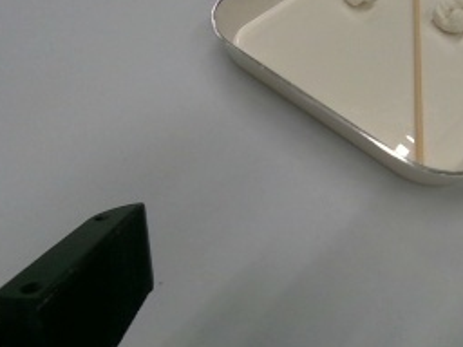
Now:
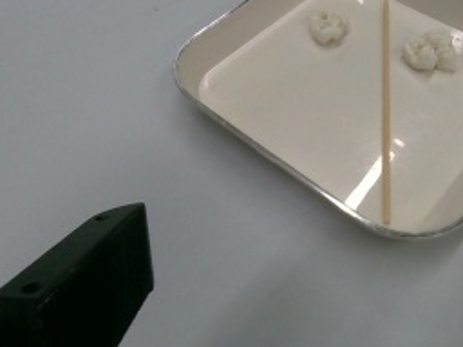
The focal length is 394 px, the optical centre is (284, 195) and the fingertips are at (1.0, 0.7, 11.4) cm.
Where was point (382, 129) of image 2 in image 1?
[414, 86]
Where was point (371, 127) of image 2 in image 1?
[403, 84]
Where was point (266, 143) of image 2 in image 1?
[303, 88]
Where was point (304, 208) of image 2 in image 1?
[337, 155]
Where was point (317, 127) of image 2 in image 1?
[350, 80]
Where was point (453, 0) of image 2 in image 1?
out of view
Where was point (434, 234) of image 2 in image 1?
out of view
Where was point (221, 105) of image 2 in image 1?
[256, 58]
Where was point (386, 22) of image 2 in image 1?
out of view
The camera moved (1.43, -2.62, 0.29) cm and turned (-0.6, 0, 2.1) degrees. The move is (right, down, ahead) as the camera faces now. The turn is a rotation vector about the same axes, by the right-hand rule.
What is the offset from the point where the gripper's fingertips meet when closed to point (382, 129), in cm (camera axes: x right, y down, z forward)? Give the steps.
Match in image 1: (414, 86)
Lens distortion: small
Without the rotation = (414, 86) rotated by (0.6, 0, -2.1) degrees = (410, 77)
Shift in y = 77 - 129 = -52 px
Pixels from centre = 77 - 195 = -118 px
Depth = (focal length * move down - pixels from centre * move ahead) / shift = (394 * (-2.62) - (-118) * 0.29) / (-52) = (-1032.28 - (-34.22)) / (-52) = -998.06 / (-52) = 19.2 cm
Right of the camera = (x - centre x) * depth / focal length = (382 - 284) * 19.2 / 394 = 4.8 cm
Down from the camera = (y - centre y) * depth / focal length = (129 - 195) * 19.2 / 394 = -3.2 cm
From the fingertips = (right, down, depth) - fingertips = (4.8, -3.2, 19.2) - (1.0, 0.7, 11.4) = (3.8, -3.9, 7.8) cm
Between the fingers? no
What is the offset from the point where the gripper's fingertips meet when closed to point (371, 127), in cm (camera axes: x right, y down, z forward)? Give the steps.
Match in image 1: (403, 84)
Lens distortion: small
Without the rotation = (403, 84) rotated by (0.6, 0, -2.1) degrees = (399, 75)
Shift in y = 75 - 127 = -52 px
Pixels from centre = 75 - 195 = -120 px
Depth = (focal length * move down - pixels from centre * move ahead) / shift = (394 * (-2.62) - (-120) * 0.29) / (-52) = (-1032.28 - (-34.8)) / (-52) = -997.48 / (-52) = 19.2 cm
Right of the camera = (x - centre x) * depth / focal length = (371 - 284) * 19.2 / 394 = 4.2 cm
Down from the camera = (y - centre y) * depth / focal length = (127 - 195) * 19.2 / 394 = -3.3 cm
From the fingertips = (right, down, depth) - fingertips = (4.2, -3.3, 19.2) - (1.0, 0.7, 11.4) = (3.2, -4.0, 7.8) cm
Between the fingers? no
